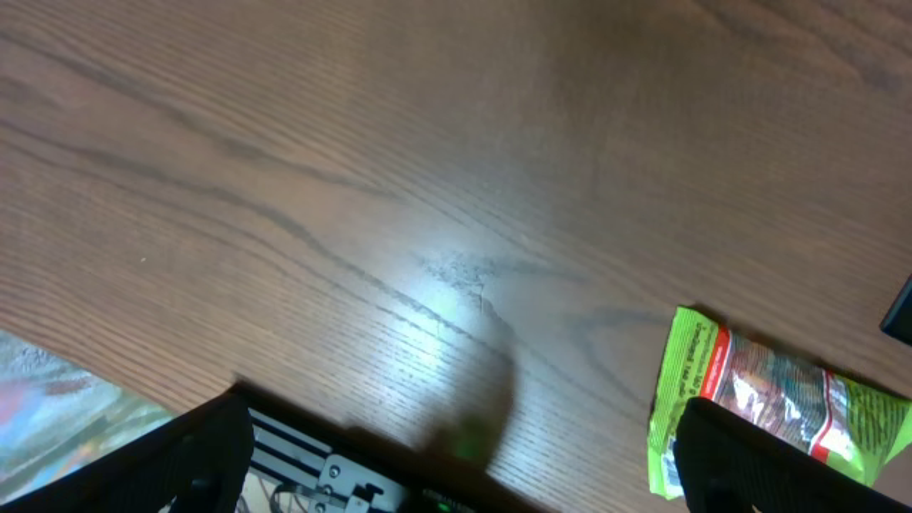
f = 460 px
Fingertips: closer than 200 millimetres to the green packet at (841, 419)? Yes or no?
no
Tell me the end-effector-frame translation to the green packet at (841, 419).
right: 243 millimetres, down: 148 millimetres, forward: 145 millimetres
